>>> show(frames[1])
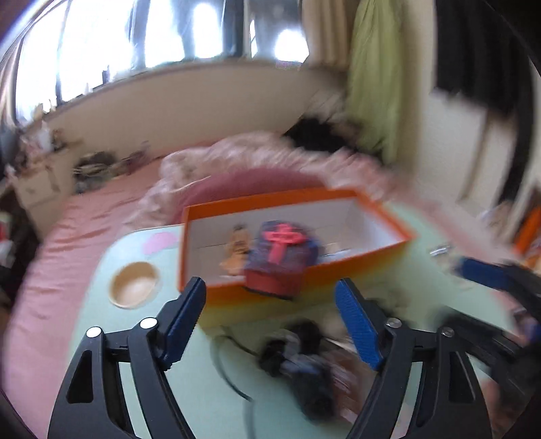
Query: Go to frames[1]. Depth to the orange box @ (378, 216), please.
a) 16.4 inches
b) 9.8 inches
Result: b
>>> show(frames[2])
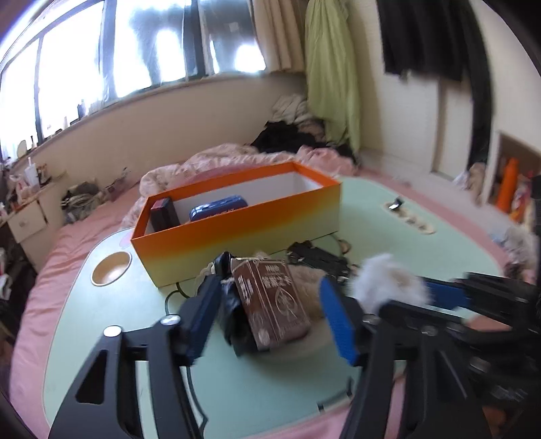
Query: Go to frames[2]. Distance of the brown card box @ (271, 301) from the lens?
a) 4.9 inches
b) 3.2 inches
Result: a
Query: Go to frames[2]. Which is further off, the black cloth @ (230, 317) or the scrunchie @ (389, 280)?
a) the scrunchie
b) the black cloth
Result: b
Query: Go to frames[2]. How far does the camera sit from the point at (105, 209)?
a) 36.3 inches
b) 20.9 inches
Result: a
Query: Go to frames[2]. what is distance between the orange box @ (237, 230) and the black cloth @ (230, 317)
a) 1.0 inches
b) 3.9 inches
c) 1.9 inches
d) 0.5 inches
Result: b
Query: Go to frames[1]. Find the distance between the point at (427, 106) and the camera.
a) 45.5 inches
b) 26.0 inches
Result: b
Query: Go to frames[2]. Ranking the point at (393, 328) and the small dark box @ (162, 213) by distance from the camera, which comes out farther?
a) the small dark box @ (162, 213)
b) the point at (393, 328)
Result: a
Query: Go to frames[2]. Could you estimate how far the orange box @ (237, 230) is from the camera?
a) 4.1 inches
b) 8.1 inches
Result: b
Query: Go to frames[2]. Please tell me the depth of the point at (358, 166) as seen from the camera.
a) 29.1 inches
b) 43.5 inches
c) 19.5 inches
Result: b
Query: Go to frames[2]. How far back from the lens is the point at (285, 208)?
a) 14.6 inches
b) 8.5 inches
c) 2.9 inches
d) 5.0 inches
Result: b
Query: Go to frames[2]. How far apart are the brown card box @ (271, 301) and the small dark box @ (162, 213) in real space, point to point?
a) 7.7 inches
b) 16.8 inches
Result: a
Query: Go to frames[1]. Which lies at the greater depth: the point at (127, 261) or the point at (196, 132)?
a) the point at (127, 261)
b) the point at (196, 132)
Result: b
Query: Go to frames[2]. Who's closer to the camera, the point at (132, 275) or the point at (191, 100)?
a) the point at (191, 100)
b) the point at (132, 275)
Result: b
